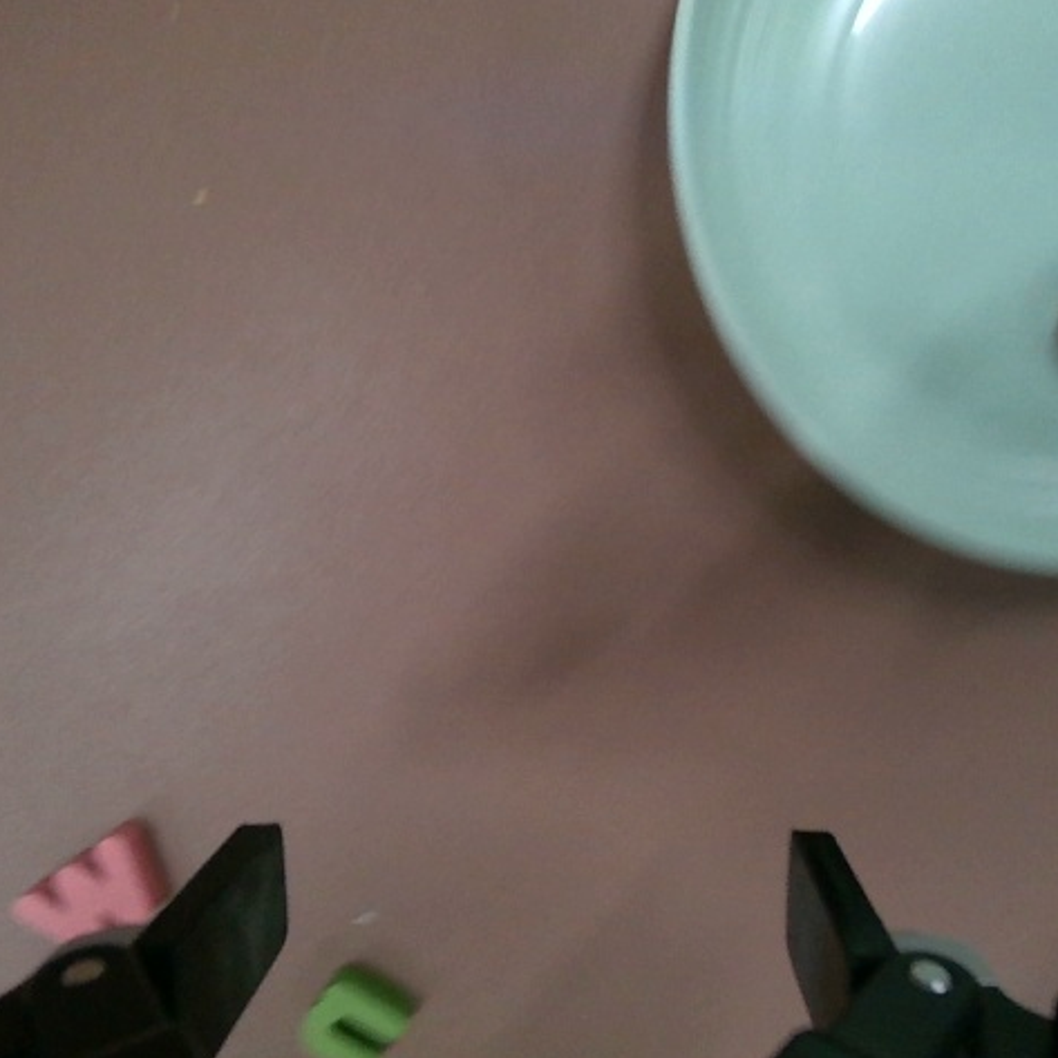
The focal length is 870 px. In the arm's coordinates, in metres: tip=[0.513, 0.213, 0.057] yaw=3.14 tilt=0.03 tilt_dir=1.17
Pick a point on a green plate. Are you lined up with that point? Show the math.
Green plate: pixel (933, 244)
Where the gripper would land: (559, 729)
Gap right in the picture ≈ 0.091 m
Gap up in the picture ≈ 0.120 m
Picture right, in the arm's axes = (cos(yaw), sin(yaw)) = (cos(3.14), sin(3.14)) = (-1.000, 0.002)
Picture up, in the arm's axes = (-sin(yaw), cos(yaw)) = (-0.002, -1.000)
Move = gap right × picture right + gap up × picture up = 0.091 × (-1.000, 0.002) + 0.120 × (-0.002, -1.000) = (-0.091, -0.120) m
New position = tip + move = (0.513, 0.213) + (-0.091, -0.120) = (0.422, 0.093) m
Length of the move = √((-0.091)² + (-0.120)²) = 0.151 m
Lined up (within 0.02 m)? 0.151 ≥ 0.02, so no
